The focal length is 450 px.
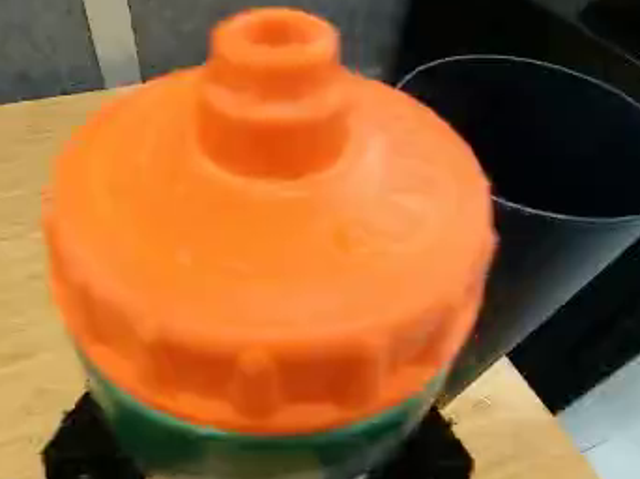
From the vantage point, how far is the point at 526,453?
24.6cm

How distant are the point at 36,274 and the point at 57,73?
0.266 m

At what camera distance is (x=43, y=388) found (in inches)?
8.75

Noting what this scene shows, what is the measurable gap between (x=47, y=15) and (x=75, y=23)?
2.5 cm

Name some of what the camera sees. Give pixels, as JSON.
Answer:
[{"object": "orange lid", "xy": [272, 238]}, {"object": "green bottle", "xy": [246, 457]}]

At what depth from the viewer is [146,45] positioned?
47.2 centimetres

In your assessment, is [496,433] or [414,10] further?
[414,10]

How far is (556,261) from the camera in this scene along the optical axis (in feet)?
0.443

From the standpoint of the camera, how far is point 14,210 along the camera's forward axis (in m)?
0.312

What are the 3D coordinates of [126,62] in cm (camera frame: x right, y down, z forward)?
(-20.5, -18.6, 47.0)

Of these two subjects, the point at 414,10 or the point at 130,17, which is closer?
the point at 130,17

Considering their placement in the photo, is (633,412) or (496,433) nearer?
(496,433)

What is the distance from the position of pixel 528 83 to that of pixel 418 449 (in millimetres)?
140

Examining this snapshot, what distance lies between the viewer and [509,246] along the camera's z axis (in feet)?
0.434

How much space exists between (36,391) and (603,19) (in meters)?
0.497

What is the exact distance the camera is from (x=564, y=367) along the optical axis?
450 millimetres

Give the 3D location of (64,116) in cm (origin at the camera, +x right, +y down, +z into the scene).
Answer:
(-23.9, -11.5, 40.3)

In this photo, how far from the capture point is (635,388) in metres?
0.529
